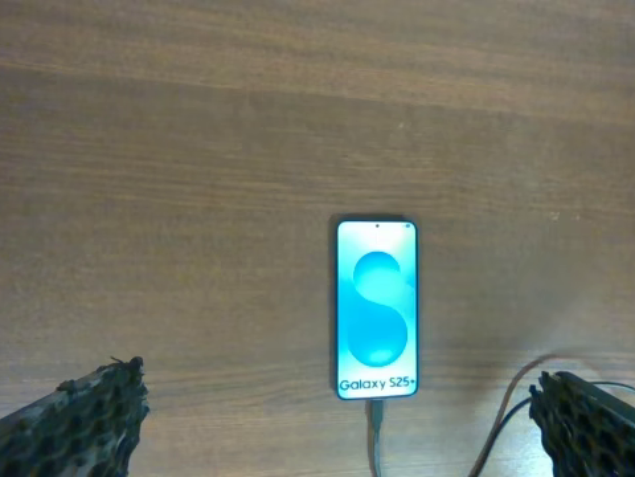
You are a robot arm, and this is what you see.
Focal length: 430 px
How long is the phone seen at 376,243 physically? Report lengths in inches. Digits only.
6.2

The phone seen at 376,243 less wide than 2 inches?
No

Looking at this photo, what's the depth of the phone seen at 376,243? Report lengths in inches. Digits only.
15.3

